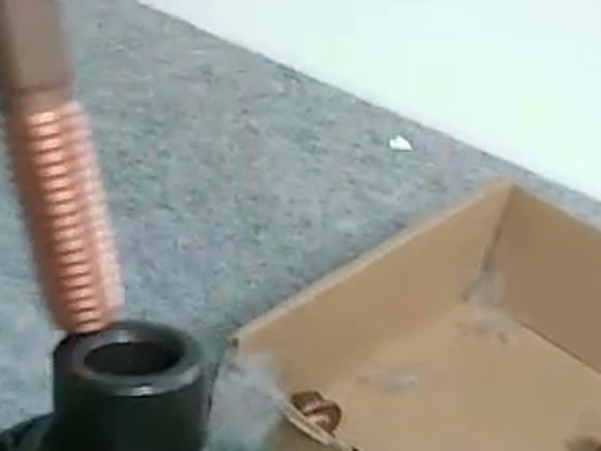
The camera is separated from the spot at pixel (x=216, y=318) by 33 cm.
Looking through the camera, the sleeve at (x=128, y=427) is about 10 cm away.
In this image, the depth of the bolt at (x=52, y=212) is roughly 10 cm.
